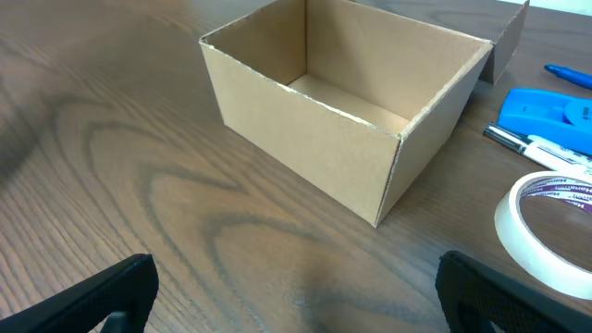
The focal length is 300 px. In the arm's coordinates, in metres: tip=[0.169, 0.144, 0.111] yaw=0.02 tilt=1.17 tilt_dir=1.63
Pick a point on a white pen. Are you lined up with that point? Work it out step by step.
White pen: pixel (556, 160)
Spot straight below the gripper: below the picture
Offset right in the picture ≈ 0.217 m
Offset up in the picture ≈ 0.140 m
Picture right, in the arm's axes = (cos(yaw), sin(yaw)) = (cos(0.02), sin(0.02)) = (1.000, 0.020)
Picture up, in the arm's axes = (-sin(yaw), cos(yaw)) = (-0.020, 1.000)
Move = offset right * picture right + offset up * picture up = 0.217 * (1.000, 0.020) + 0.140 * (-0.020, 1.000) = (0.214, 0.144) m
Target = tip + move = (0.169, 0.144) + (0.214, 0.144) = (0.383, 0.288) m
Length of the move = sqrt(0.214^2 + 0.144^2) = 0.258 m
Lined up (within 0.02 m)? 0.258 >= 0.02, so no
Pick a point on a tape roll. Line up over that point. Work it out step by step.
Tape roll: pixel (568, 188)
Spot straight below the gripper: below the picture
Offset right in the picture ≈ 0.209 m
Offset up in the picture ≈ 0.110 m
Picture right, in the arm's axes = (cos(yaw), sin(yaw)) = (cos(0.02), sin(0.02)) = (1.000, 0.020)
Picture up, in the arm's axes = (-sin(yaw), cos(yaw)) = (-0.020, 1.000)
Move = offset right * picture right + offset up * picture up = 0.209 * (1.000, 0.020) + 0.110 * (-0.020, 1.000) = (0.207, 0.114) m
Target = tip + move = (0.169, 0.144) + (0.207, 0.114) = (0.376, 0.258) m
Length of the move = sqrt(0.207^2 + 0.114^2) = 0.236 m
Lined up to begin with (within 0.02 m)? 0.236 >= 0.02, so no
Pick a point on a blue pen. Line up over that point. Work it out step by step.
Blue pen: pixel (568, 74)
Spot straight below the gripper: below the picture
Offset right in the picture ≈ 0.303 m
Offset up in the picture ≈ 0.271 m
Picture right, in the arm's axes = (cos(yaw), sin(yaw)) = (cos(0.02), sin(0.02)) = (1.000, 0.020)
Picture up, in the arm's axes = (-sin(yaw), cos(yaw)) = (-0.020, 1.000)
Move = offset right * picture right + offset up * picture up = 0.303 * (1.000, 0.020) + 0.271 * (-0.020, 1.000) = (0.298, 0.277) m
Target = tip + move = (0.169, 0.144) + (0.298, 0.277) = (0.467, 0.421) m
Length of the move = sqrt(0.298^2 + 0.277^2) = 0.407 m
Lined up to begin with (within 0.02 m)? 0.407 >= 0.02, so no
